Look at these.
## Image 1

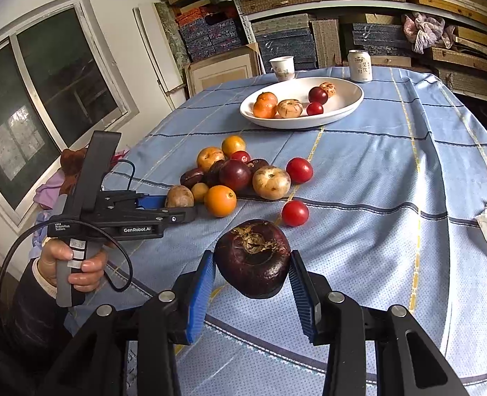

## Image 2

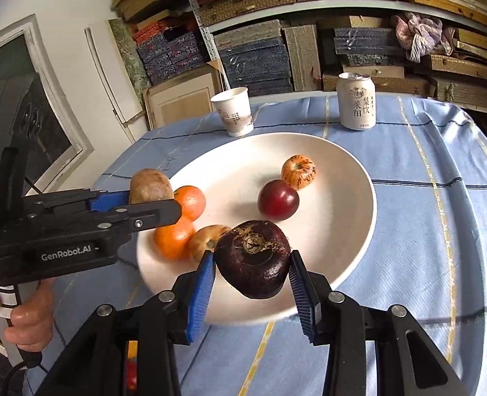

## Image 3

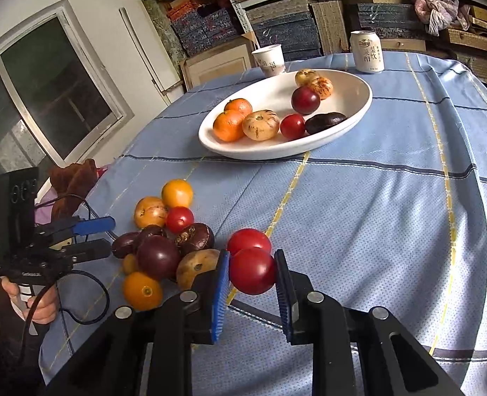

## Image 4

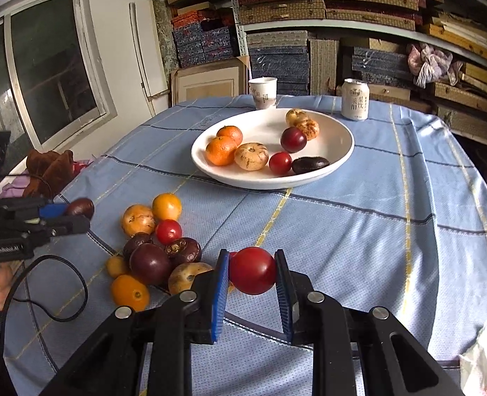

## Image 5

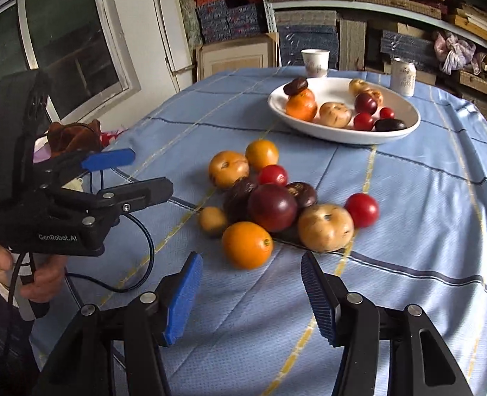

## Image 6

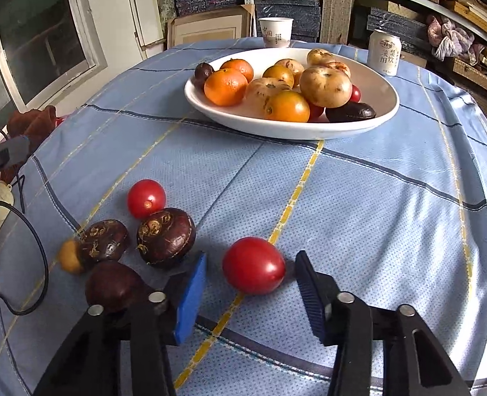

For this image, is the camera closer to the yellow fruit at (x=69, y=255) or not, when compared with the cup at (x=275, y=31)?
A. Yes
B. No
A.
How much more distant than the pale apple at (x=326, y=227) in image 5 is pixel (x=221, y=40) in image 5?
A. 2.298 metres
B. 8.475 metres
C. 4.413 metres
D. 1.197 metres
D.
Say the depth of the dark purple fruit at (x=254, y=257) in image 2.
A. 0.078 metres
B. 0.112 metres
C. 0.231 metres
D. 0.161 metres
B.
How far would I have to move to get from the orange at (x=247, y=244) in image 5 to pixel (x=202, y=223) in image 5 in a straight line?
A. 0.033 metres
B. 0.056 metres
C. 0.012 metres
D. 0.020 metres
B.
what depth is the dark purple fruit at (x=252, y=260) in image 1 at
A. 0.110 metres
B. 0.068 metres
A.
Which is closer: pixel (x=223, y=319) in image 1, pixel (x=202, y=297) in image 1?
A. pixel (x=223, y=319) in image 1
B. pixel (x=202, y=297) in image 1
B.
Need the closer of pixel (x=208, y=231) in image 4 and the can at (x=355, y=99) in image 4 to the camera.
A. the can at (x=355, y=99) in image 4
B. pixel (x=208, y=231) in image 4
B.
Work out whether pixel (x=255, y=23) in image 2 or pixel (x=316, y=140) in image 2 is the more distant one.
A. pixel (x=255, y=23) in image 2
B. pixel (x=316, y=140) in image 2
A.
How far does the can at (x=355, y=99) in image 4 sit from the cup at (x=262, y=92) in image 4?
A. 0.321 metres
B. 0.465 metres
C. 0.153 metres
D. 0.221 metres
D.
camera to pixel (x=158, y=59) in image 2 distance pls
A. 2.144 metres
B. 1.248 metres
B.
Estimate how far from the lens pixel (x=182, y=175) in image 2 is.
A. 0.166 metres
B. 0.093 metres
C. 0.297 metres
C.
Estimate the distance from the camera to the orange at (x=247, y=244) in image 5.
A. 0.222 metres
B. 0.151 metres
B.
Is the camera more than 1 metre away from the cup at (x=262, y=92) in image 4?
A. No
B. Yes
A.
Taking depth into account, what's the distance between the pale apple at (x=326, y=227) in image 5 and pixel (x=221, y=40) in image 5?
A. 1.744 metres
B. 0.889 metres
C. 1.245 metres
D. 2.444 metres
A.
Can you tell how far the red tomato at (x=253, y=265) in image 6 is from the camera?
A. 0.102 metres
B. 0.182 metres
A.
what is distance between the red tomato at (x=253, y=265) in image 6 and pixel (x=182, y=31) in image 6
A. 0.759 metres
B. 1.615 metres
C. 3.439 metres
B.
